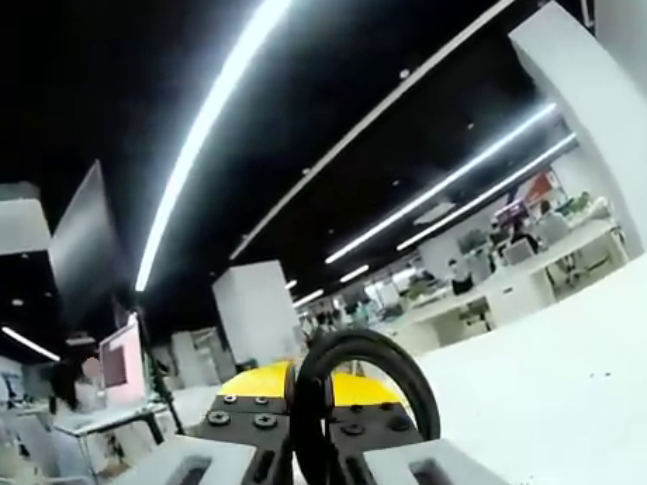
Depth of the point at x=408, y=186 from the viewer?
~4.55m
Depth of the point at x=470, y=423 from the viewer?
~0.38m
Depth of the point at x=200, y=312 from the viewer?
~5.17m
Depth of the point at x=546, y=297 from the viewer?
~1.90m
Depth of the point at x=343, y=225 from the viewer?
~5.08m
